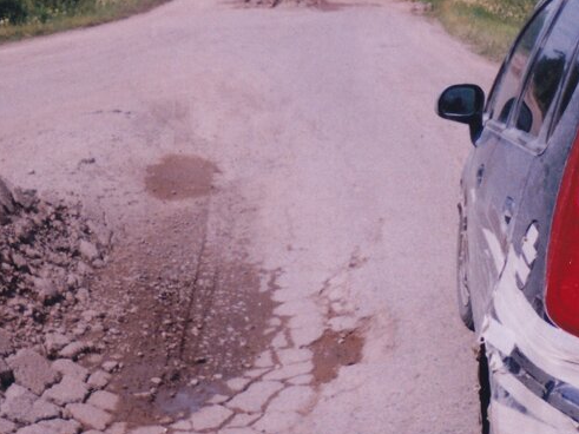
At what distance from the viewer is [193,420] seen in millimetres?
4229

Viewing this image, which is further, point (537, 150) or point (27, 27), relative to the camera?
point (27, 27)

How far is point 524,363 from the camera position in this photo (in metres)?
2.37

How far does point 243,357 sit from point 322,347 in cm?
44

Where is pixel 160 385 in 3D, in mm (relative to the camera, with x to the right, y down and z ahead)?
(-657, 857, 4589)

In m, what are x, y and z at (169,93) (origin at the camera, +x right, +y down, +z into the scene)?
(-1.48, -1.53, 10.91)

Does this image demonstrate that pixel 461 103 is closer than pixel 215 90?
Yes

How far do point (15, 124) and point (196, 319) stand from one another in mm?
4726

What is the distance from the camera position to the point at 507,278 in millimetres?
2683

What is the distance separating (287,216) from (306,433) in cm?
309

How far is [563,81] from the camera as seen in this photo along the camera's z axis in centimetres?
276

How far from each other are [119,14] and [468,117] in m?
25.0

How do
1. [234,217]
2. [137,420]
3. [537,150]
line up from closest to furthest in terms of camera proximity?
1. [537,150]
2. [137,420]
3. [234,217]

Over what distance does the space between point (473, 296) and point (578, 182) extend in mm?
1559

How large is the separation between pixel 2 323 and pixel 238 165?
12.2 ft

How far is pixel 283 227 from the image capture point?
673 centimetres

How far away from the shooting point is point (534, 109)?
3.11 metres

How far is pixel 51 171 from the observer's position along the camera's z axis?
7.42 m

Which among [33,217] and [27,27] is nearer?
[33,217]

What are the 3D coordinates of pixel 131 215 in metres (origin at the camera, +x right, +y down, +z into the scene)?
(-1.24, -0.02, 7.01)

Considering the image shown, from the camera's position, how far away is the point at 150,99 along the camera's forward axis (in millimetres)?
10508

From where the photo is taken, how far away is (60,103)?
10.4 metres

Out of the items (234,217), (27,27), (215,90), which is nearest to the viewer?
(234,217)
